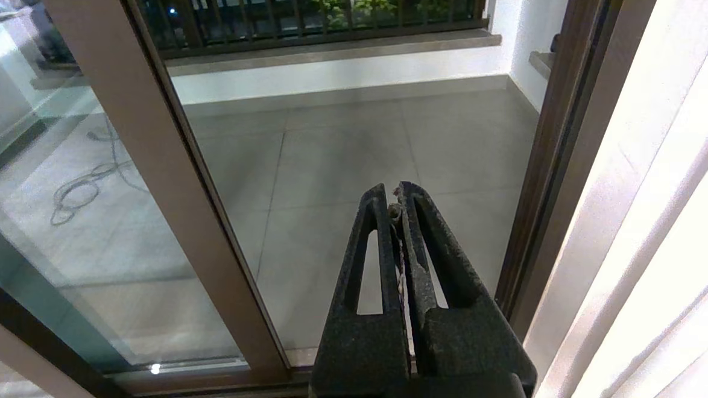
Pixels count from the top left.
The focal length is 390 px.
[request] Measure how far the door at (155, 168) and point (290, 331) are from each other. Give it in centimeters. Just the number.
[reply] 70
[request] If I'm looking through this camera, how far away is point (188, 288)? Give it in centimeters. Just the number.
[reply] 77
[request] What's the camera's distance to the door at (155, 168)? Give it in centimeters. Just the number.
[reply] 55
[request] Please tell me the depth of point (60, 257) as seen from the camera. Give it in centimeters. Just the number.
[reply] 72
[request] Using depth, how far is point (188, 288) from point (393, 154)? Give it in centimeters. Just the number.
[reply] 97
[request] Report the point-to-point distance between point (60, 257) and point (122, 395). Give it in centimeters. Just the number.
[reply] 55
[request] Is point (39, 342) farther from the camera than point (122, 395), or is it the other way around?
[reply] point (122, 395)
